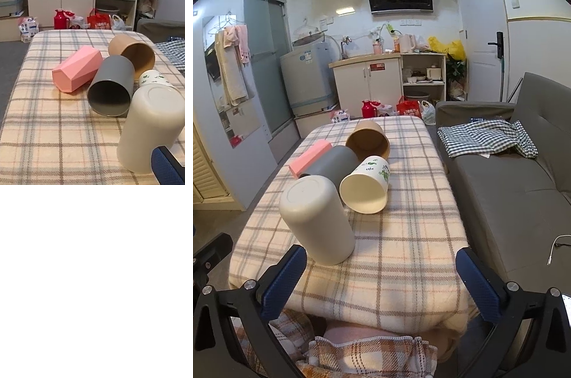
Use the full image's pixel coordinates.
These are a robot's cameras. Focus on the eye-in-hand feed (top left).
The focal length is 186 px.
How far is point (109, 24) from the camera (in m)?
1.813
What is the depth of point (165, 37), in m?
1.062
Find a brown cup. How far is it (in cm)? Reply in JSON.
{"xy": [132, 53], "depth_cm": 43.0}
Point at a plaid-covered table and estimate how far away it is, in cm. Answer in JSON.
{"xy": [51, 159], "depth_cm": 23.5}
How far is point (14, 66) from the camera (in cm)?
144.4
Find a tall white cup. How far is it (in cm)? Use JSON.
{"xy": [152, 126], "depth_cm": 17.0}
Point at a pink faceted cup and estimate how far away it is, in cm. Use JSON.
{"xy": [77, 73], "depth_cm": 32.5}
